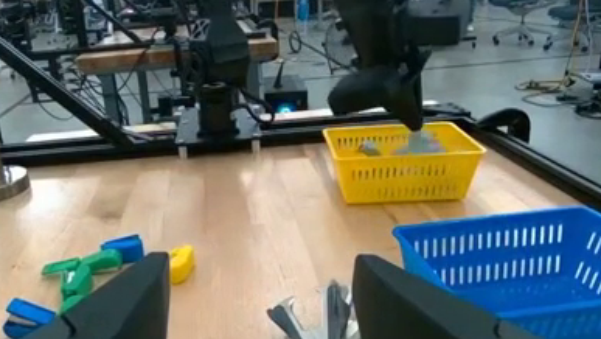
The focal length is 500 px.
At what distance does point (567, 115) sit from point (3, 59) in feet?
11.775

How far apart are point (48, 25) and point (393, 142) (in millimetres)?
1790

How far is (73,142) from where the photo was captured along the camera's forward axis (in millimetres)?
739

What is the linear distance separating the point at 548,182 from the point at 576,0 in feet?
13.886

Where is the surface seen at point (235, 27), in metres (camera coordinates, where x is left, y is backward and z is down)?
(0.092, -0.697, -0.195)

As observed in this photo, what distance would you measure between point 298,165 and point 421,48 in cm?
23.6

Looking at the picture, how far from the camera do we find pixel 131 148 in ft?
2.408

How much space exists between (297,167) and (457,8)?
11.22 inches

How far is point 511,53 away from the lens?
14.660ft

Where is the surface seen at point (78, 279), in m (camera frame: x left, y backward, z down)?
(0.188, -0.399, 0.092)

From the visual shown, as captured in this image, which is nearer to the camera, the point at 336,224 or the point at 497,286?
the point at 497,286

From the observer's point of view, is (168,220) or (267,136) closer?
(168,220)

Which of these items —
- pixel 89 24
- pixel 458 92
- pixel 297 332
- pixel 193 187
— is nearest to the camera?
pixel 297 332

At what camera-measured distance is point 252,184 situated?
0.638 meters

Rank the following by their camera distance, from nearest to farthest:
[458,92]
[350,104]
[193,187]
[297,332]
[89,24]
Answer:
[297,332] → [350,104] → [193,187] → [89,24] → [458,92]

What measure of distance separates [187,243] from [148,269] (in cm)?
41.9

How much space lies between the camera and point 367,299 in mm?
99

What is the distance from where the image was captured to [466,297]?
409 mm

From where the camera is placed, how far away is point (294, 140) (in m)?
0.780

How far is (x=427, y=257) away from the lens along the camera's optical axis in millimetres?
406

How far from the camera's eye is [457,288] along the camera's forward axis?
1.370 ft

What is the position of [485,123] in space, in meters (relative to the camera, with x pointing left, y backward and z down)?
(-0.260, -0.775, -0.064)

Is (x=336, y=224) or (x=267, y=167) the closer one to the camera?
(x=336, y=224)
